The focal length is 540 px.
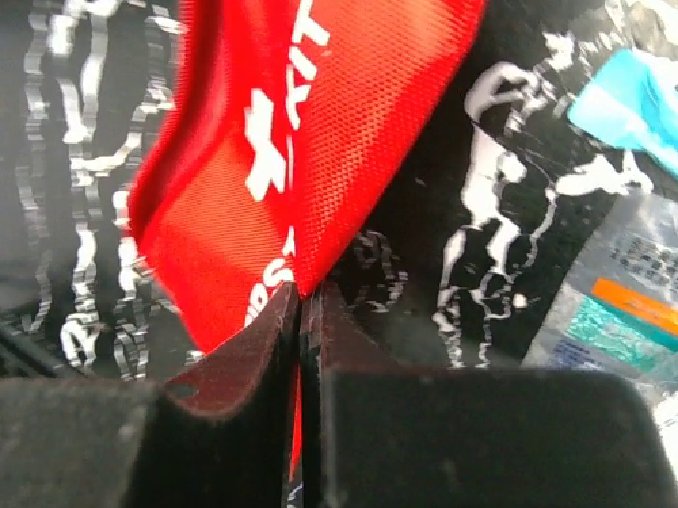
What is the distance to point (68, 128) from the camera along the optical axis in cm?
26.8

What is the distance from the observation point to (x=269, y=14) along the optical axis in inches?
6.00

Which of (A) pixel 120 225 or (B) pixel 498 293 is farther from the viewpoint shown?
(A) pixel 120 225

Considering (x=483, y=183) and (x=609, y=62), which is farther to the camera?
(x=483, y=183)

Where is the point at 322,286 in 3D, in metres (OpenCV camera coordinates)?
(-0.004, 0.008, 0.136)

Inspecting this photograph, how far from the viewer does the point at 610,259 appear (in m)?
0.155

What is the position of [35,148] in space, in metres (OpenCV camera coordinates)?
(-0.166, -0.058, 0.286)

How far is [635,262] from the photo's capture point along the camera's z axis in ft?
0.499

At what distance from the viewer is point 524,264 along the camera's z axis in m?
0.171

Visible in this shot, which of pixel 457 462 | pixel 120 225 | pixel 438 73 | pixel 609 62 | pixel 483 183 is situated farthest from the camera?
pixel 120 225

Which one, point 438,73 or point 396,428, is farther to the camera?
point 438,73

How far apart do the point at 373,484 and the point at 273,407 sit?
61 millimetres

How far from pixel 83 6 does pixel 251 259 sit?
15.8 cm

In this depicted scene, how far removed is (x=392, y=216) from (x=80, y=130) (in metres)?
0.174

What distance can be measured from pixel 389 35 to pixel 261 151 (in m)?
0.075

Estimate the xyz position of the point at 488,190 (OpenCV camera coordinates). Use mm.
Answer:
(48, -20, 170)

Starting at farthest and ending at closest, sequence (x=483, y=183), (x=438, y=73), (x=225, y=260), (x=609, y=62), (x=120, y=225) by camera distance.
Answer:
(x=120, y=225) > (x=225, y=260) > (x=483, y=183) > (x=609, y=62) > (x=438, y=73)

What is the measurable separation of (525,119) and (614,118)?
0.025 meters

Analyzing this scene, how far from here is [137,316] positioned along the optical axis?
0.906ft

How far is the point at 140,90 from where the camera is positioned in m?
0.236

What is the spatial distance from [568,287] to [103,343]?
245mm

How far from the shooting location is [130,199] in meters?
0.224

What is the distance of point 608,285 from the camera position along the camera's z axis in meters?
0.158
